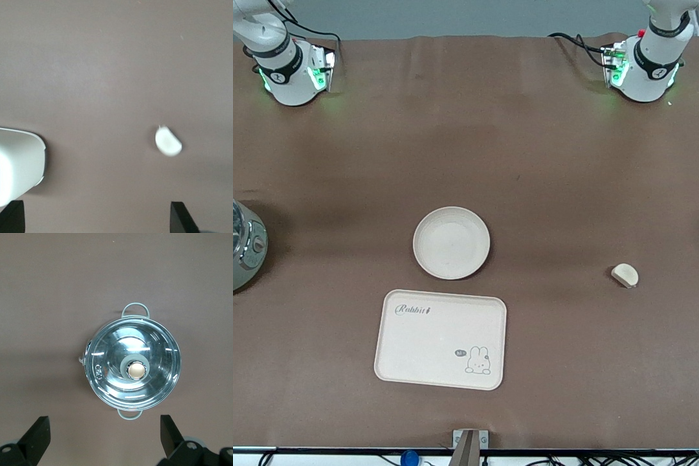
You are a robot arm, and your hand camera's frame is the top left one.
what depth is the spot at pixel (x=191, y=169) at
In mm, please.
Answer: 567 mm
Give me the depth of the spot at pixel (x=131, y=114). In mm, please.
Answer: 577 mm
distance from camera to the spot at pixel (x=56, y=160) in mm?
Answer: 610 mm
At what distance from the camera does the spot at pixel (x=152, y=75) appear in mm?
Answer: 564 mm
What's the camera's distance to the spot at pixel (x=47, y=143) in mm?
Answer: 610 mm
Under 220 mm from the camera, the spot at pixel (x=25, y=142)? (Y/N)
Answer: N
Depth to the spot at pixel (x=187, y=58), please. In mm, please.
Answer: 551 mm
